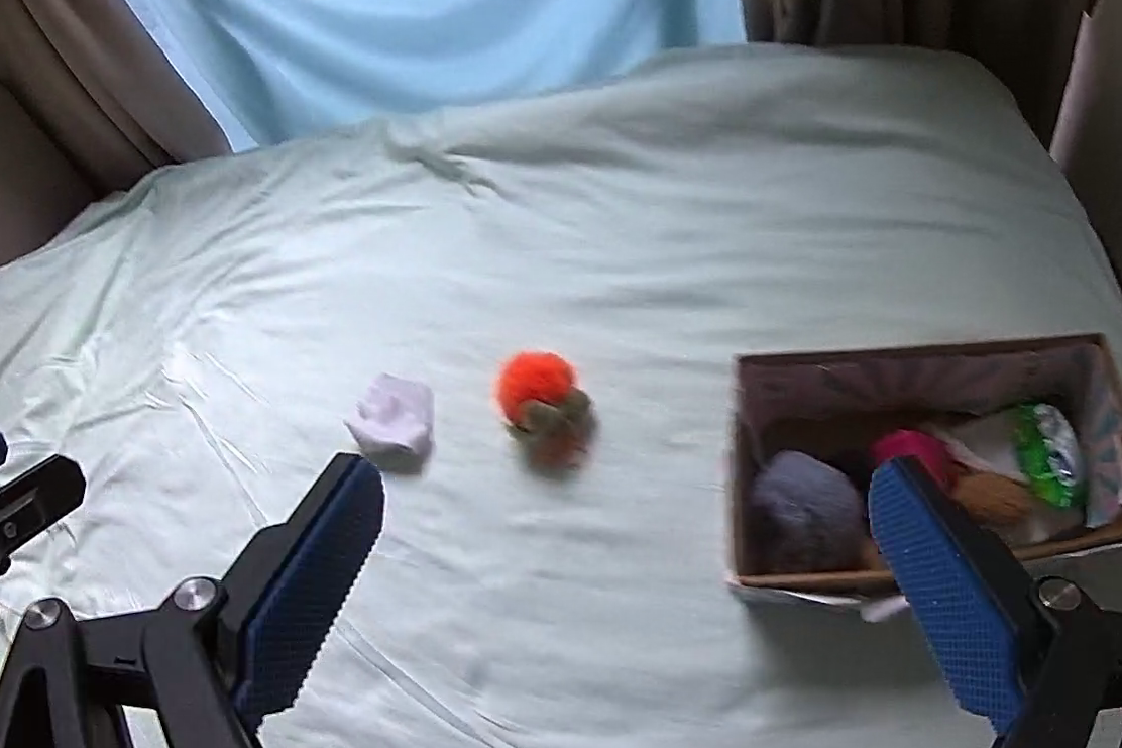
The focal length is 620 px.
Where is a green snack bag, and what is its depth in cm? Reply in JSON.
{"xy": [1042, 437], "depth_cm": 39.4}
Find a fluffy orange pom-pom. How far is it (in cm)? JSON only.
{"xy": [532, 378], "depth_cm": 52.9}
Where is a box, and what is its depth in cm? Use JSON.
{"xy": [818, 405], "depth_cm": 48.2}
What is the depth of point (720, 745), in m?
0.365
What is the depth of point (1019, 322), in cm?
51.0
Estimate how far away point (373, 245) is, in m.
0.764
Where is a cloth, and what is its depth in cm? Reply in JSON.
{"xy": [544, 711], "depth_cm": 40.7}
